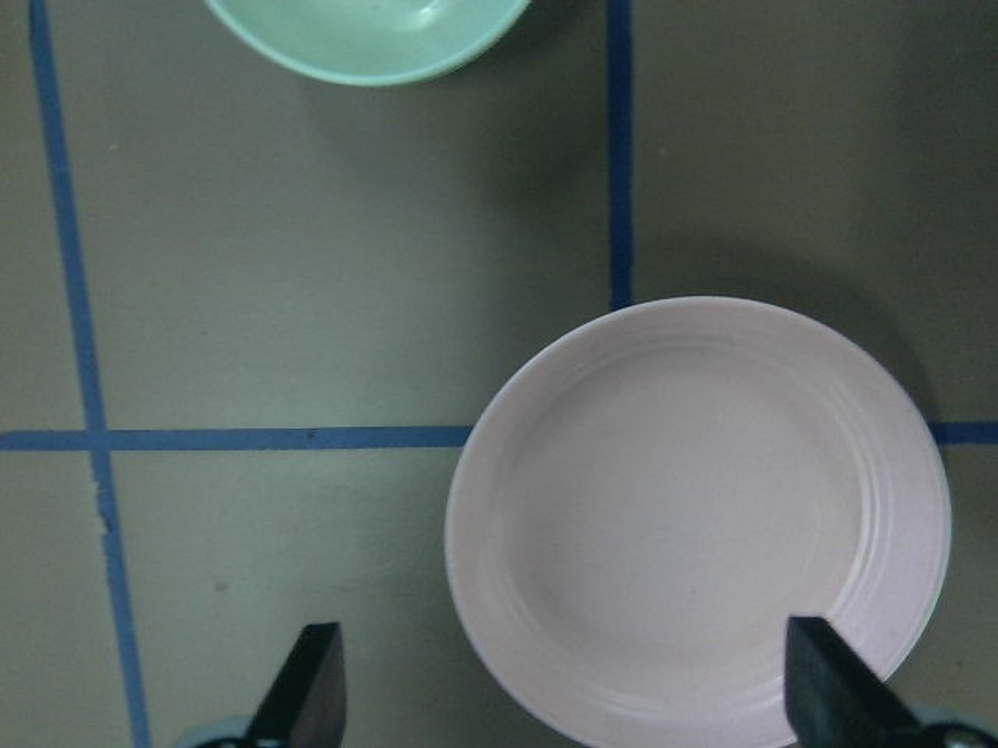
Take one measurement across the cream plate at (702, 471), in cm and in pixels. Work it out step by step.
Real size ~ 20.6 cm
Edges: (446, 522), (948, 522)
Size in the image = 948 - 446 = 502 px
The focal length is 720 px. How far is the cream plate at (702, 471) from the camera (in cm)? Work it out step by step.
Depth = focal length * real size / size in the image = 720 * 20.6 / 502 = 29.5 cm
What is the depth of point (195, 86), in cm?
30.8
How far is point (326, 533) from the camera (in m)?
0.340
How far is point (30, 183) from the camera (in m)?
0.320
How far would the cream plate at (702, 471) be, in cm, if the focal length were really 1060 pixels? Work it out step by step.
Depth = focal length * real size / size in the image = 1060 * 20.6 / 502 = 43.5 cm
